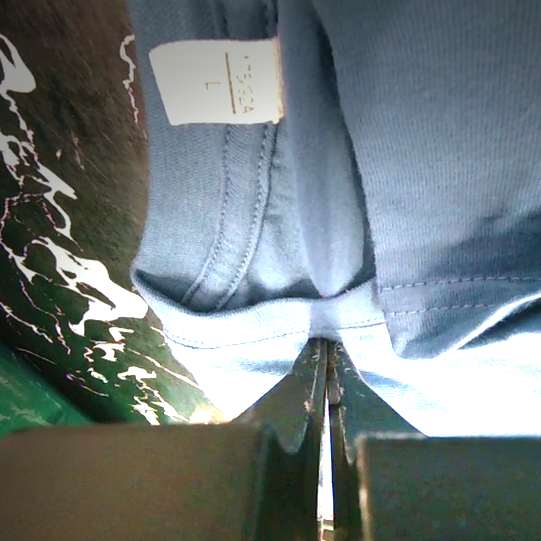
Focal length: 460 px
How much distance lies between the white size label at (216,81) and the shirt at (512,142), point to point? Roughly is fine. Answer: 5 centimeters
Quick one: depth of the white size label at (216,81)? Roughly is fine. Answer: 8 centimeters
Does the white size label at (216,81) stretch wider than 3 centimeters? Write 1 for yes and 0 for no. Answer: 0
